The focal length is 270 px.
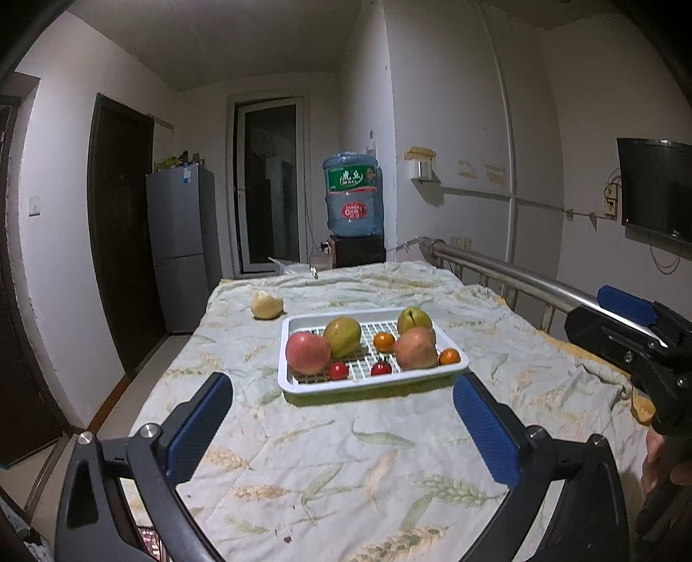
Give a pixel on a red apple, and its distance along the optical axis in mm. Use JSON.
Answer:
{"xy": [307, 352], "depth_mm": 398}

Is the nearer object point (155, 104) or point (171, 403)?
point (171, 403)

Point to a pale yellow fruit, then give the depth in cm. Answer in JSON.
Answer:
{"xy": [266, 305], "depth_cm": 63.9}

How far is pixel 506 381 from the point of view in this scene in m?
0.383

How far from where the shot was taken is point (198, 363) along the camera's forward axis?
1.471 ft

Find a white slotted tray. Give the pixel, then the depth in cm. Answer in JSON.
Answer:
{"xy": [459, 362], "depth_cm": 41.2}

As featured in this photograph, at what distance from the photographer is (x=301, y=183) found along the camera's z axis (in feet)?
8.184

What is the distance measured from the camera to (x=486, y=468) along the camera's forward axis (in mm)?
232

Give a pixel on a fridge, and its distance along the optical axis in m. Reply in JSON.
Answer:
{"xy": [182, 247], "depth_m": 1.853}

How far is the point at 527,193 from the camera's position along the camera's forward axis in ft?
3.641

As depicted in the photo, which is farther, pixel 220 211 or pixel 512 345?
pixel 220 211

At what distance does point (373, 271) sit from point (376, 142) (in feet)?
2.462

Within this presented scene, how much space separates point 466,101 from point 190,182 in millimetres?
1946

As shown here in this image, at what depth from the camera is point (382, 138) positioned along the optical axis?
3.567ft

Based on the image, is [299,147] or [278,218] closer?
[299,147]

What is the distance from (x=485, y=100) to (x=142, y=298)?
260.8cm

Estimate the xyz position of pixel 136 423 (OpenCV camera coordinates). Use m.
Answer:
(-0.305, 0.188, 0.273)

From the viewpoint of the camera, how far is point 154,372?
1582 millimetres

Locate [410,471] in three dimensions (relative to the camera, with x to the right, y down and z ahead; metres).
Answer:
(0.078, 0.199, 0.250)

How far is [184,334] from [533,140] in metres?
3.033

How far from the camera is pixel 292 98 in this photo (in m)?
2.201

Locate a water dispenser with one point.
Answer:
(353, 199)
